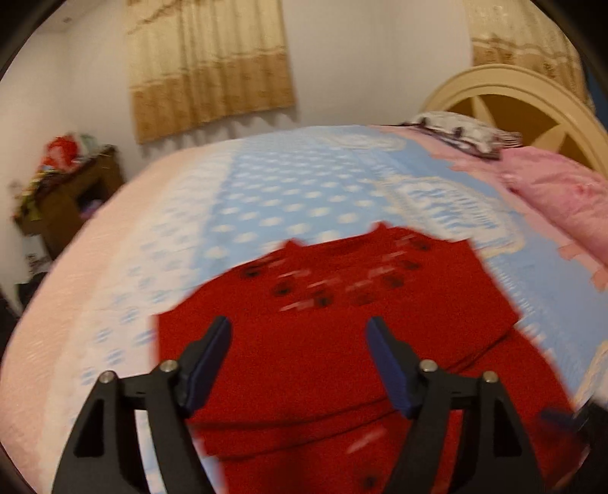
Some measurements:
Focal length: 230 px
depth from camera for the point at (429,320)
219 millimetres.
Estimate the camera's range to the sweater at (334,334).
229 millimetres.
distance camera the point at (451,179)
524 millimetres.
